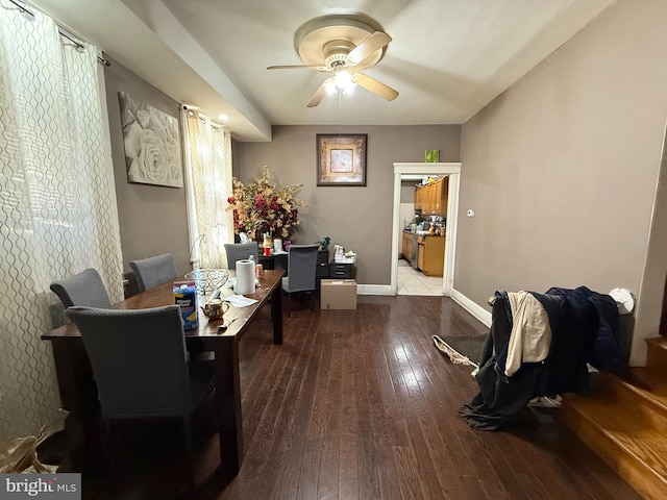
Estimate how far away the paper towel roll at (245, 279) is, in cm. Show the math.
Opposite edges: (244, 260), (244, 295)
Real size ≈ 24.3 cm
Apparent size = 295 - 260 = 35 px
Focal length ≈ 280 px
Distance = focal length · real size / apparent size = 280 · 24.3 / 35 = 194.4 cm
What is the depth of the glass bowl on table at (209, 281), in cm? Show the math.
Opposite edges: (184, 277), (228, 278)
Real size ≈ 35.2 cm
Apparent size = √((228 - 184)² + (278 - 277)²) = 44 px
Distance = focal length · real size / apparent size = 280 · 35.2 / 44 = 224.0 cm
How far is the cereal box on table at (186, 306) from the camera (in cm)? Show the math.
Opposite edges: (184, 282), (187, 331)
Real size ≈ 23.4 cm
Apparent size = √((187 - 184)² + (331 - 282)²) = 49 px
Distance = focal length · real size / apparent size = 280 · 23.4 / 49 = 133.7 cm
